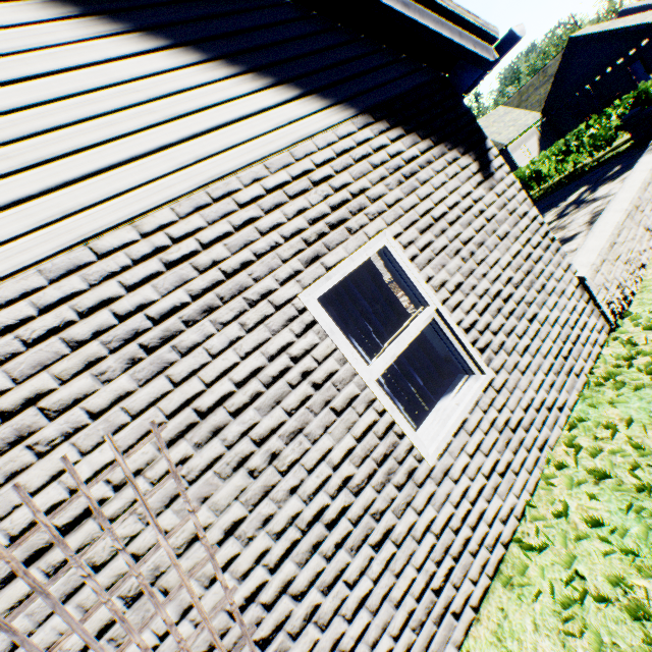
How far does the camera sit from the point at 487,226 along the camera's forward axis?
3.33m

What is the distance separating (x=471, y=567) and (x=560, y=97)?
47085mm

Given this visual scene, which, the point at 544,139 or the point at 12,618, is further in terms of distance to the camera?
the point at 544,139

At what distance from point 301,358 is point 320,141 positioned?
179cm

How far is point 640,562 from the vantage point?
6.41 feet

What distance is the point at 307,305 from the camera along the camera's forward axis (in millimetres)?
2279

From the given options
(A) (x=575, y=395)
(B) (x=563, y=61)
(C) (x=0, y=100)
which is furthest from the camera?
(B) (x=563, y=61)

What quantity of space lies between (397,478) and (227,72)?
3.21m

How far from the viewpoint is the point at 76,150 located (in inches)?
74.5

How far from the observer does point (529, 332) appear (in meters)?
3.25

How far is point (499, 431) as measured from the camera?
2801 mm

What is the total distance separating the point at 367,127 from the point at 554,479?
136 inches

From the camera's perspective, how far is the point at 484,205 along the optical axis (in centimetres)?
338

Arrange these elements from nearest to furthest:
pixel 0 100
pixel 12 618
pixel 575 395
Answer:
pixel 12 618 → pixel 0 100 → pixel 575 395

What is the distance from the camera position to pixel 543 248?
367 cm

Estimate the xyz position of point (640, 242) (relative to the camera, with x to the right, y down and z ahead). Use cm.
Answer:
(445, -117, 461)

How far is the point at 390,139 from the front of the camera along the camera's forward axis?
301 cm

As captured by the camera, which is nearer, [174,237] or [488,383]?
[174,237]

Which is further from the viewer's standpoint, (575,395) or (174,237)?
(575,395)

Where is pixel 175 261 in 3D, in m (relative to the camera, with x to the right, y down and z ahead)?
(-0.92, -0.39, 1.99)

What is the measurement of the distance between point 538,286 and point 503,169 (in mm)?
1385

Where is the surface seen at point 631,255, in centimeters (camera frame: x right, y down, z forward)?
(413, -96, 442)

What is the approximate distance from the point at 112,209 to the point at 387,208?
79.7 inches
